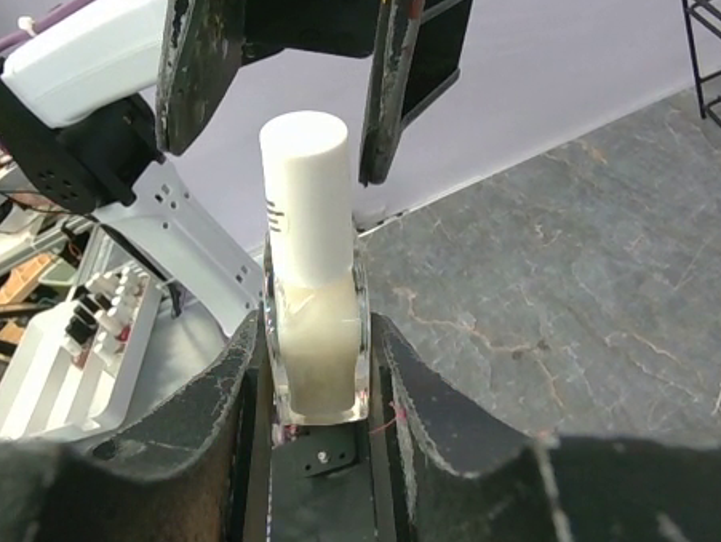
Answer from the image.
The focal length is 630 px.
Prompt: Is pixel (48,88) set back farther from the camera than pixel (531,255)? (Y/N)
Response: N.

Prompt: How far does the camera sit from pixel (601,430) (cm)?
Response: Pixel (601,430) lies at roughly 54.4 centimeters from the camera.

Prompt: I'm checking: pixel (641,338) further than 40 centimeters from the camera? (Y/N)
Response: Y.

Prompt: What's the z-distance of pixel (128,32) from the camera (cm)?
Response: The camera depth at pixel (128,32) is 33.5 centimeters.

